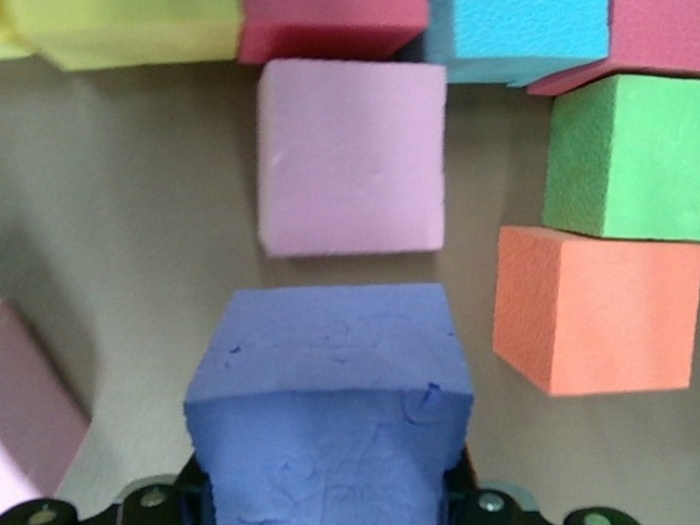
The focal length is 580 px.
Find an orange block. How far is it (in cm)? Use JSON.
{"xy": [597, 308], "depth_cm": 21.7}
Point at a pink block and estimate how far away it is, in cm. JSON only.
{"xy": [350, 156], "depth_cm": 18.7}
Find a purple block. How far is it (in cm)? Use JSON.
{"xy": [325, 460], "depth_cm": 12.5}
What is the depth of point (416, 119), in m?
0.190
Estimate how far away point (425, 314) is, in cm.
15.1
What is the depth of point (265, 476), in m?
0.125
